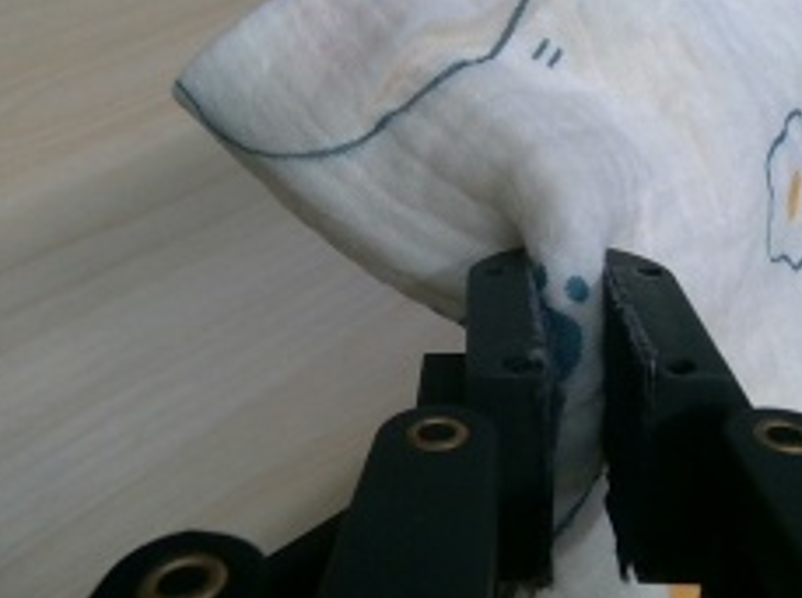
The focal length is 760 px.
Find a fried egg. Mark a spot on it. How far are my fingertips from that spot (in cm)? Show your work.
Where the fingertips would meet: pixel (566, 309), depth ≈ 11.2 cm
Fried egg: pixel (796, 190), depth ≈ 14.0 cm
Forward = object depth - fingertip depth = 14.0 - 11.2 = 2.8 cm
Right of the fingertips ≈ 4.6 cm
Down from the fingertips ≈ -2.0 cm
Distance = √(forward² + right² + down²) = √(2.8² + 4.6² + (-2.0)²) = 5.7 cm
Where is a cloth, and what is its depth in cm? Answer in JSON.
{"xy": [663, 110], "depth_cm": 11.9}
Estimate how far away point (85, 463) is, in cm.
22.2
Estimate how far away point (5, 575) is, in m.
0.204
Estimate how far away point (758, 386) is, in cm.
13.2
